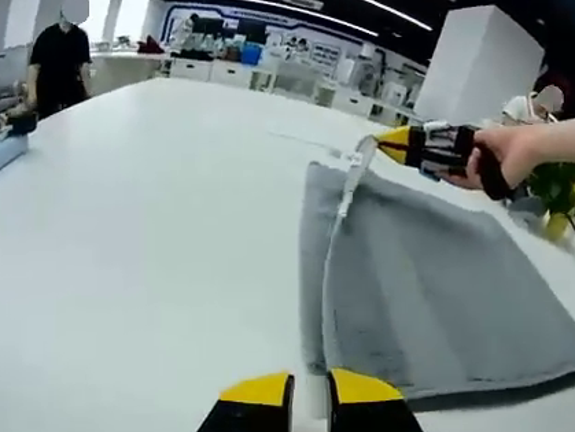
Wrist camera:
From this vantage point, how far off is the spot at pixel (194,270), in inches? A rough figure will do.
8 in
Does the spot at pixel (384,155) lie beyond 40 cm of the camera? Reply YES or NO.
YES
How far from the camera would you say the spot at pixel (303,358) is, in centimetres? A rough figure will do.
15 cm
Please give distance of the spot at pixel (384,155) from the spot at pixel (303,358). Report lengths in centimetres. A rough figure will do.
58 cm
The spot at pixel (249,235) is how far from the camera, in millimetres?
243 mm
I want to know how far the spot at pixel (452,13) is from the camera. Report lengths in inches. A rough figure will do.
116 in
